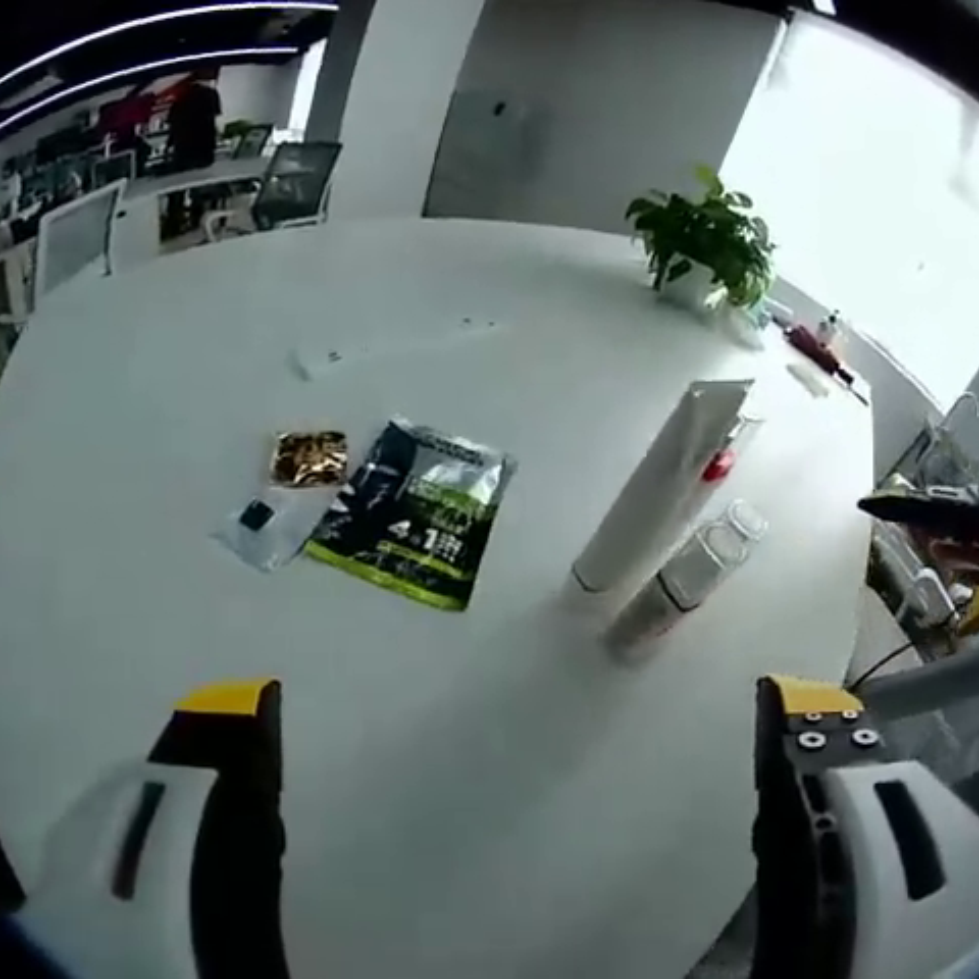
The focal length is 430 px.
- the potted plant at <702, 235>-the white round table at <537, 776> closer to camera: the white round table
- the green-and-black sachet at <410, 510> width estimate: 11 cm
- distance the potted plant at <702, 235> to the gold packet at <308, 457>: 90 cm
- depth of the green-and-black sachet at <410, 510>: 31 cm
